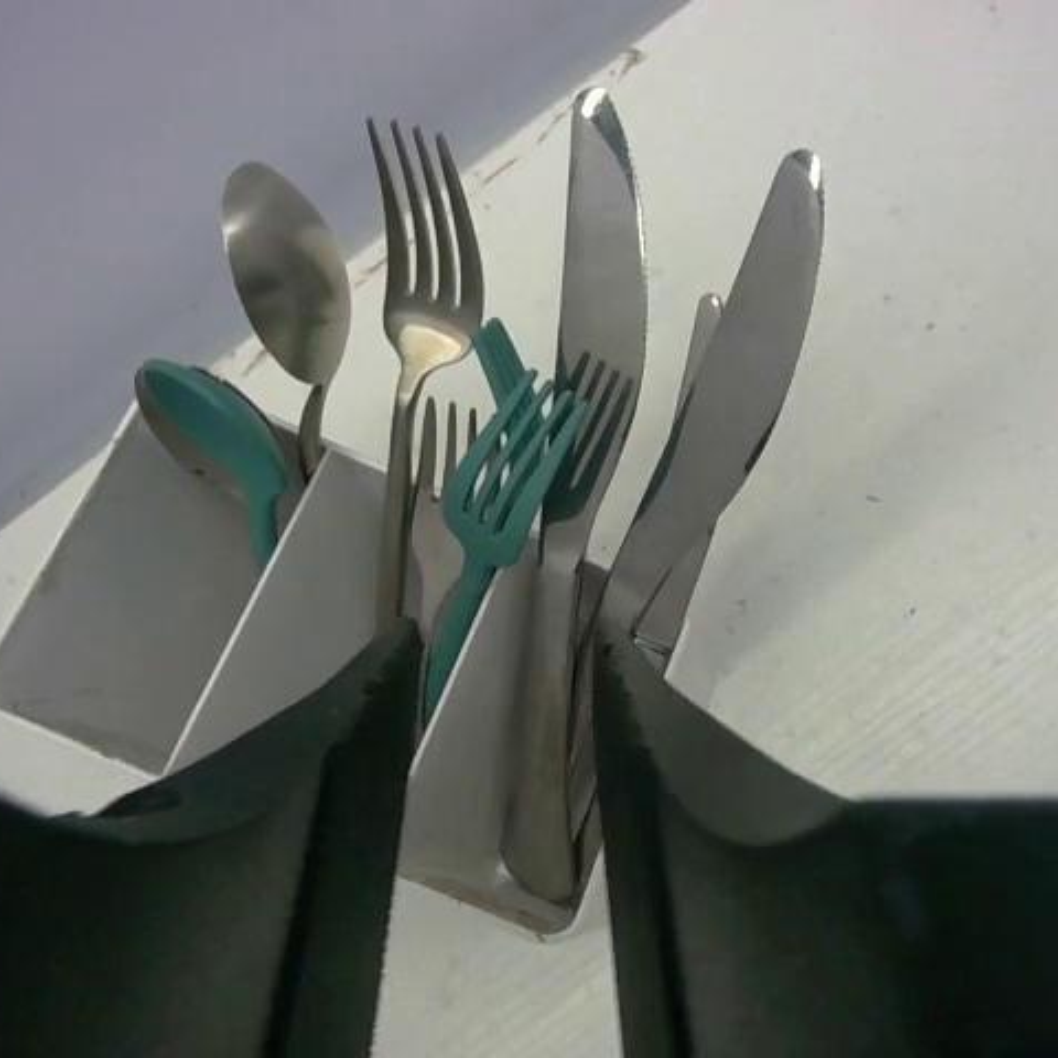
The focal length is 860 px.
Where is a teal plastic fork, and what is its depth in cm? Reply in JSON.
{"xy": [503, 474], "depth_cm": 20.3}
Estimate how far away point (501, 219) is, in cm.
40.1
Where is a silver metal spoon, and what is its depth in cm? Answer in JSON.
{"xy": [283, 252], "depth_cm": 19.6}
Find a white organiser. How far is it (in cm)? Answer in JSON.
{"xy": [150, 649], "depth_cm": 24.8}
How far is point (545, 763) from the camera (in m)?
0.24
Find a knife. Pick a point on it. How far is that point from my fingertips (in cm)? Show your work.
Where the fingertips would meet: pixel (497, 678), depth ≈ 14.8 cm
Knife: pixel (724, 424), depth ≈ 19.9 cm
Ahead = object depth - fingertip depth = 19.9 - 14.8 = 5.1 cm
Right of the fingertips ≈ 5.0 cm
Down from the fingertips ≈ -5.0 cm
Total distance = sqrt(ahead^2 + right^2 + down^2) = sqrt(5.1^2 + 5.0^2 + (-5.0)^2) = 8.7 cm
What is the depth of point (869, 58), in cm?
37.5
